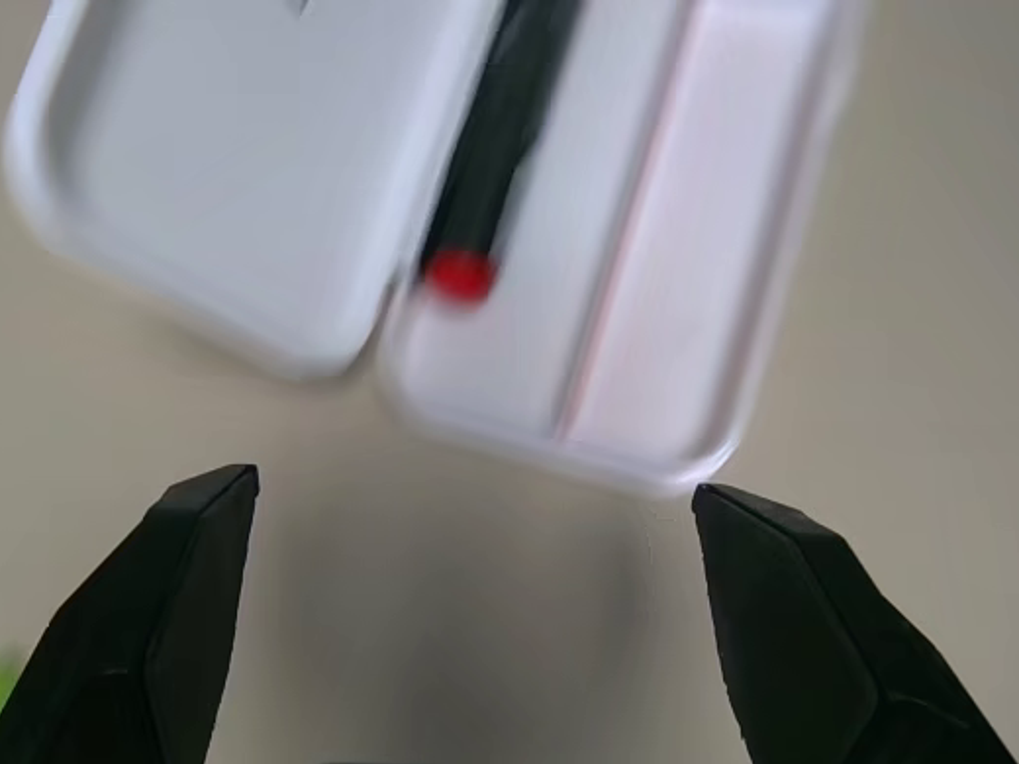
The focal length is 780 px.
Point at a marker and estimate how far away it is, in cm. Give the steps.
Position in the image: (532, 38)
Edges: (460, 134), (526, 154)
Size in pixels = sqrt((526 - 460)^2 + (154 - 134)^2) = 69 px
True size ≈ 1.7 cm
Depth = focal length * true size / size in pixels = 780 * 1.7 / 69 = 19.2 cm
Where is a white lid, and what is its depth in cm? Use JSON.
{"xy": [240, 155], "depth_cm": 15.9}
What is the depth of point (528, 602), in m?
0.181
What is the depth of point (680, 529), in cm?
17.8
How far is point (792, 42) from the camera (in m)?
0.194
